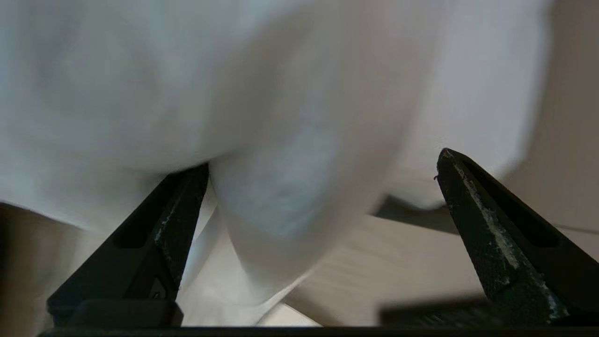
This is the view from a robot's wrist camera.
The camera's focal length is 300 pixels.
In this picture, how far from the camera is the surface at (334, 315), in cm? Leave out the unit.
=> 33.6
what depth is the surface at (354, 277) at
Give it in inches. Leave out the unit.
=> 13.3
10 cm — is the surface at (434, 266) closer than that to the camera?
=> No
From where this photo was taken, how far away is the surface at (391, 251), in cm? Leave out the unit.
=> 34.4
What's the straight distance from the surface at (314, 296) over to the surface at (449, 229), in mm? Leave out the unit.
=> 178
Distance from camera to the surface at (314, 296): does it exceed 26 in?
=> No
